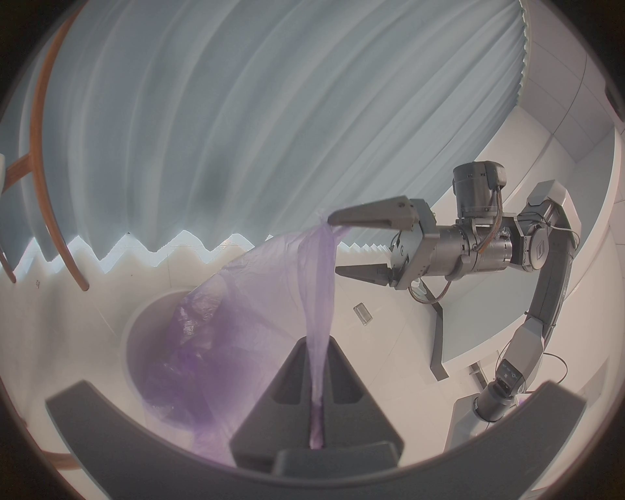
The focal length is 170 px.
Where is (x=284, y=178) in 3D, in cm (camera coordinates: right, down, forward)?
(-9.1, -24.6, 54.0)

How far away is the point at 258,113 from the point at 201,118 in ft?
0.43

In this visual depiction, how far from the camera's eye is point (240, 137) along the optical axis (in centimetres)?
35.3

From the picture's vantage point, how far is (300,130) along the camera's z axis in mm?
447

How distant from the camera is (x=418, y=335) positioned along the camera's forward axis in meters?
1.04

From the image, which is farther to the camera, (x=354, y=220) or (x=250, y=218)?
(x=250, y=218)

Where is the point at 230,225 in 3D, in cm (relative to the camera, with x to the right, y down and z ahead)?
(-29.6, -9.3, 57.8)

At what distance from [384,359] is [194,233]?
100.8 centimetres

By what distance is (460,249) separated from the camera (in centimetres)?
14.7

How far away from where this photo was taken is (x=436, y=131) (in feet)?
2.04

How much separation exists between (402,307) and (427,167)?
1.01 m

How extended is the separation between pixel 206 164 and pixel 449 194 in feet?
6.81

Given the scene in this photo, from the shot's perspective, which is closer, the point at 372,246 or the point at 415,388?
the point at 415,388

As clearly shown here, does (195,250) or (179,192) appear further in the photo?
(195,250)

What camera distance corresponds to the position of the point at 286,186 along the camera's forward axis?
0.56 m

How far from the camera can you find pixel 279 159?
1.641 ft

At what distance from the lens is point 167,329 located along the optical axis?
24.4 centimetres

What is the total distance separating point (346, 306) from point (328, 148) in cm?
71.5

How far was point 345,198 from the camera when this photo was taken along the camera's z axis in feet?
2.52

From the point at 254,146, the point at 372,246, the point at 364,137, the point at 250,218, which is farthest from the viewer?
the point at 372,246

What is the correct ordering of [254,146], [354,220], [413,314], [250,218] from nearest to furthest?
1. [354,220]
2. [254,146]
3. [250,218]
4. [413,314]

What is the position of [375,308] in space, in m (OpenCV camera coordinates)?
(0.394, 0.355, 0.972)

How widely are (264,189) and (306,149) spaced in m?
0.20
